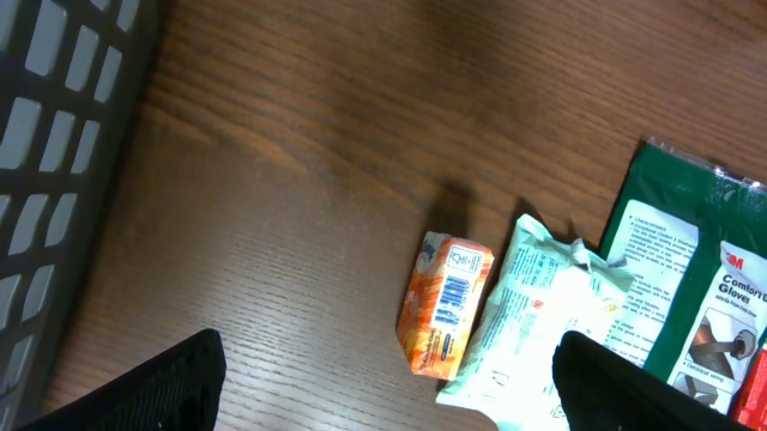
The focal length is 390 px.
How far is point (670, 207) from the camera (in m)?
0.263
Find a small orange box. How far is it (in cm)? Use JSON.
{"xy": [446, 304], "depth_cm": 20.4}
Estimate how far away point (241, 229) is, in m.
0.243
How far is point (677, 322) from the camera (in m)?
0.257
